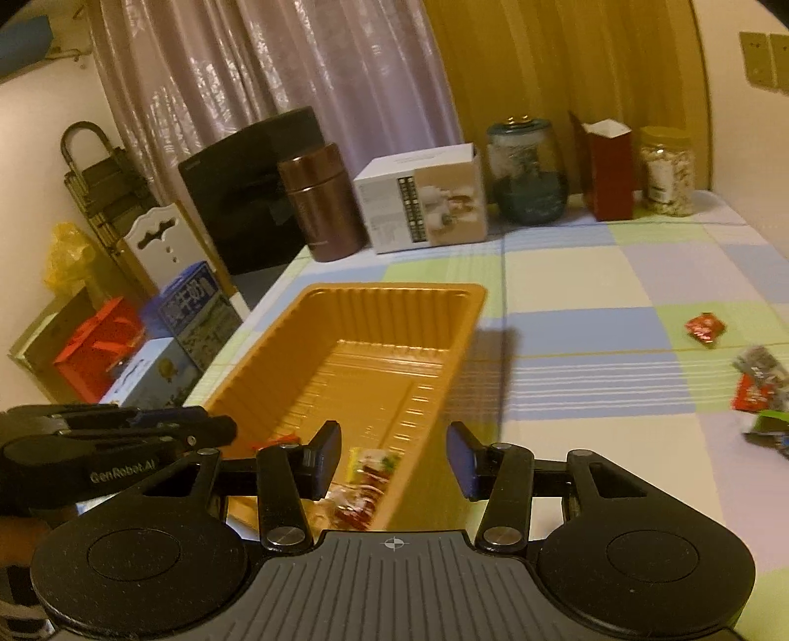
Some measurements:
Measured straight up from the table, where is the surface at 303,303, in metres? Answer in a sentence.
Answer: Its height is 0.063 meters.
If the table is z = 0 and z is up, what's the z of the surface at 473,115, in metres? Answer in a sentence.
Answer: It's 0.176 meters up.
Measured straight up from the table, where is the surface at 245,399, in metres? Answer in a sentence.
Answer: Its height is 0.047 meters.
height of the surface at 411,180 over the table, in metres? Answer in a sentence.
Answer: It's 0.115 meters up.
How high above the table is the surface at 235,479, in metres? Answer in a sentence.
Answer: Its height is 0.187 meters.
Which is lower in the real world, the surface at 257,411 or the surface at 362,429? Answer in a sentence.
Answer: The surface at 362,429 is lower.
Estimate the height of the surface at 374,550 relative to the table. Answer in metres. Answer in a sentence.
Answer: It's 0.192 meters up.
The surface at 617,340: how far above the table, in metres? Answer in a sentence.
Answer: Its height is 0.000 meters.
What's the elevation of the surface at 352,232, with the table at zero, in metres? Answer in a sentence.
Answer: It's 0.037 meters up.
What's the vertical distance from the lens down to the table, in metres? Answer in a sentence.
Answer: The camera is at 0.250 meters.
